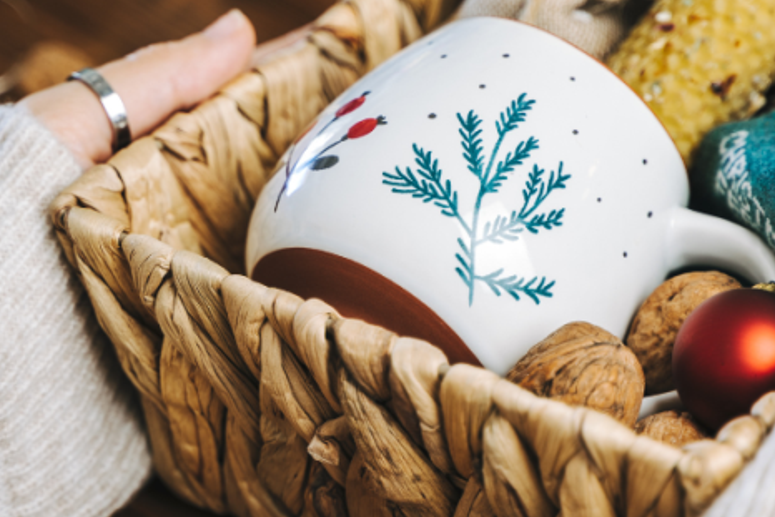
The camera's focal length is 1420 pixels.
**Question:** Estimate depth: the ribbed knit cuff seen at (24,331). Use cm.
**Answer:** 37.6 centimetres from the camera.

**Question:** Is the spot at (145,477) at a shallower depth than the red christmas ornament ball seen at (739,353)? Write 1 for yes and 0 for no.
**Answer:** 0

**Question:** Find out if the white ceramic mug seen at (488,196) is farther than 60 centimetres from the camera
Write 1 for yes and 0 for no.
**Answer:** 0

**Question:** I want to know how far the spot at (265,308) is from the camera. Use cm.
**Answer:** That's 34.0 centimetres.

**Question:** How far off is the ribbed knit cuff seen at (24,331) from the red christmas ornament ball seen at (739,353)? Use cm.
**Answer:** Estimated: 18.6 centimetres.

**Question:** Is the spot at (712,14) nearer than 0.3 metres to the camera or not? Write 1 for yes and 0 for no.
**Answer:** 0

